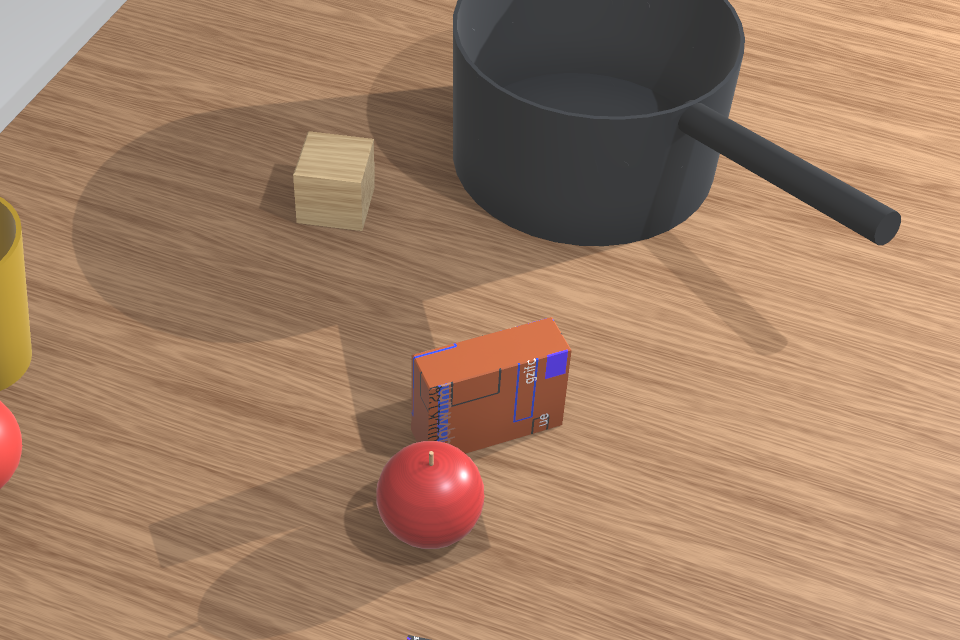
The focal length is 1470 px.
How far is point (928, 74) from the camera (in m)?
1.176
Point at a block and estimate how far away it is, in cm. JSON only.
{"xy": [334, 181], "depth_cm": 99.5}
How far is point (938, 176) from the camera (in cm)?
109.0
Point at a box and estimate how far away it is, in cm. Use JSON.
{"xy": [491, 387], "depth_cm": 85.9}
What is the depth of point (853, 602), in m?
0.834
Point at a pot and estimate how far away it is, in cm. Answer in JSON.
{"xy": [615, 156], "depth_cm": 96.3}
